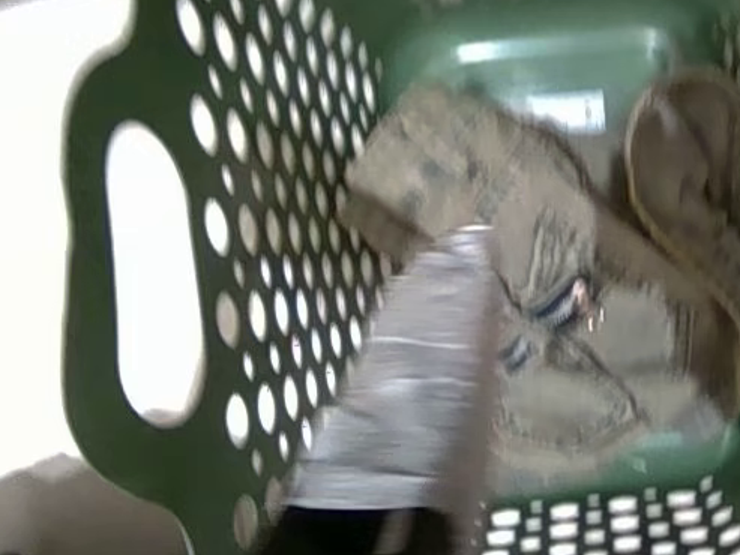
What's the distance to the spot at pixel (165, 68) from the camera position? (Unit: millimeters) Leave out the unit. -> 381
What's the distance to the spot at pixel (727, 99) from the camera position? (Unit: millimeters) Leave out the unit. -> 510
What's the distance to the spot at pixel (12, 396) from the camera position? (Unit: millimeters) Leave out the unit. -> 708
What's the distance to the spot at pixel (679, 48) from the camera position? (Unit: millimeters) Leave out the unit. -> 542
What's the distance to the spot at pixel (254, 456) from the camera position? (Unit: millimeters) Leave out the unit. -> 408
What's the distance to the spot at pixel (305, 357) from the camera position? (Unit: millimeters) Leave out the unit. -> 463
